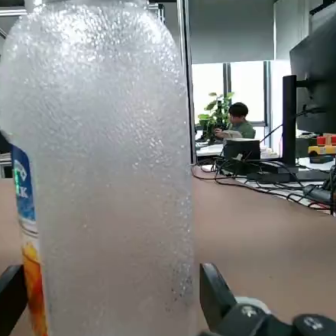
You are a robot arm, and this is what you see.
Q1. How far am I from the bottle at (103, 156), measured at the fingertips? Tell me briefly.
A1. Distance is 7.4 cm.

